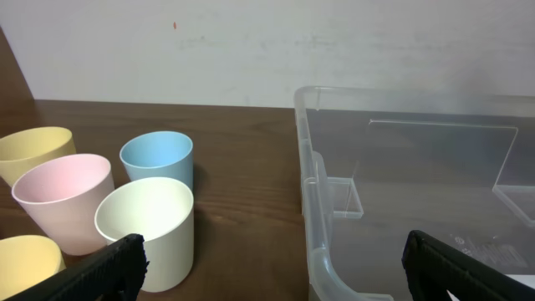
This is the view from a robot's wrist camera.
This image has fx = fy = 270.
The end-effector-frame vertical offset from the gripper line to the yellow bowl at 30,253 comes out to 3.3 inches down.
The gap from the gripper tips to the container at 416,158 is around 13.4 inches.
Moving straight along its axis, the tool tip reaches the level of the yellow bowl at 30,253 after 2.9 inches.
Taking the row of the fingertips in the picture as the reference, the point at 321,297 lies below it.
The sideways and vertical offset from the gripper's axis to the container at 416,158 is 7.9 inches right and 3.9 inches down.
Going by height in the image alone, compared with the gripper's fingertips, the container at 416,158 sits higher.
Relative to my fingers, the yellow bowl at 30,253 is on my left.
